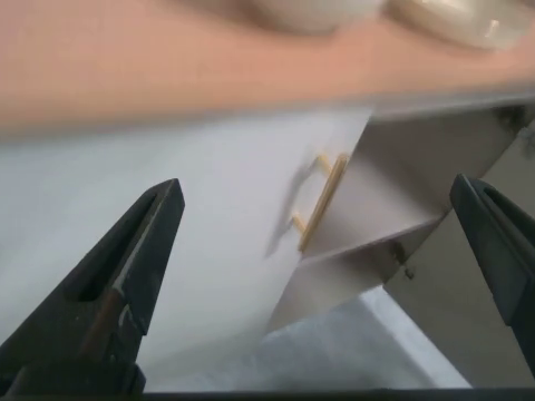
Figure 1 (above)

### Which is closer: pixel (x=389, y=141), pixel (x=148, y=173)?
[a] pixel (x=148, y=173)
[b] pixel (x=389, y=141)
a

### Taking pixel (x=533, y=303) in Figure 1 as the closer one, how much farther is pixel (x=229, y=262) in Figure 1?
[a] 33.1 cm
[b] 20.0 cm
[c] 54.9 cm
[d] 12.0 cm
a

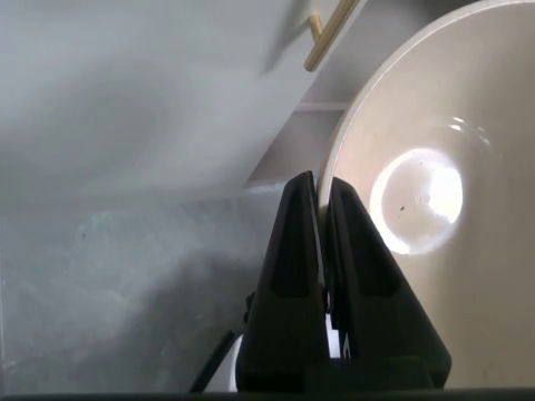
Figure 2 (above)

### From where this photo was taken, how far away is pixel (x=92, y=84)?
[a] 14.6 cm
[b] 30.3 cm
b

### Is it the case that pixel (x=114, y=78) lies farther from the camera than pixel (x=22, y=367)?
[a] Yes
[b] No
b

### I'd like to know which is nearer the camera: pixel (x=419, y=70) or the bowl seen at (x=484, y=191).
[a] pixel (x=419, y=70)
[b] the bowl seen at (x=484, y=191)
a

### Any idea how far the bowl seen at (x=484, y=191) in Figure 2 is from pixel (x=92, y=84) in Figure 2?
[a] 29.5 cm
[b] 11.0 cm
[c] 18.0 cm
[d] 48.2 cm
a

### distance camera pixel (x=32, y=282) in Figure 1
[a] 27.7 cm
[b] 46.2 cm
a

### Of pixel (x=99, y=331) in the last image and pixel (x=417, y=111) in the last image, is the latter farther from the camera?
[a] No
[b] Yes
a

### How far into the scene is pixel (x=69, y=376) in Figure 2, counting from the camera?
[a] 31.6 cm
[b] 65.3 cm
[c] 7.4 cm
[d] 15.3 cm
b

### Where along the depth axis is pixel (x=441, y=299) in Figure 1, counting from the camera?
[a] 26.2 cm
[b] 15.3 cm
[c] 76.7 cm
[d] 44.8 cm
c

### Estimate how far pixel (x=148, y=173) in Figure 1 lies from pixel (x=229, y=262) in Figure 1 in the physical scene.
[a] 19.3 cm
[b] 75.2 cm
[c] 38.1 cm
a

